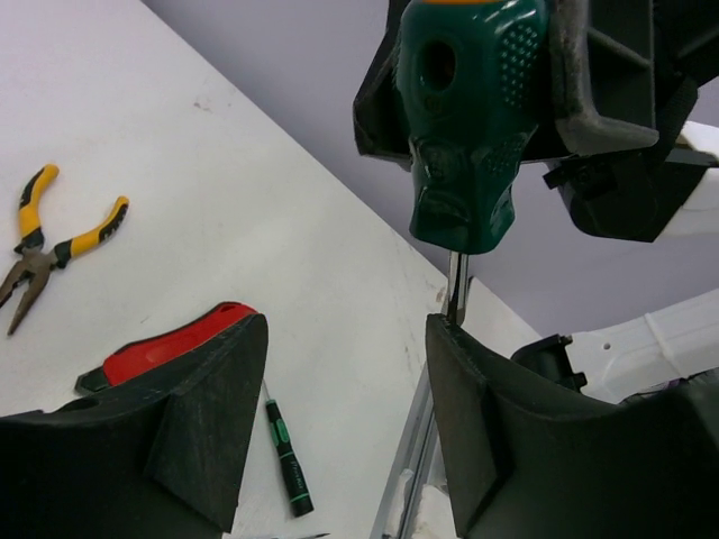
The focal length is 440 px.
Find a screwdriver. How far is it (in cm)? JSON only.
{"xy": [296, 485], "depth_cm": 35.6}
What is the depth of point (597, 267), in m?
0.68
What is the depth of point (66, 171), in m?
0.41
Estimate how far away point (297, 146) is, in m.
0.68
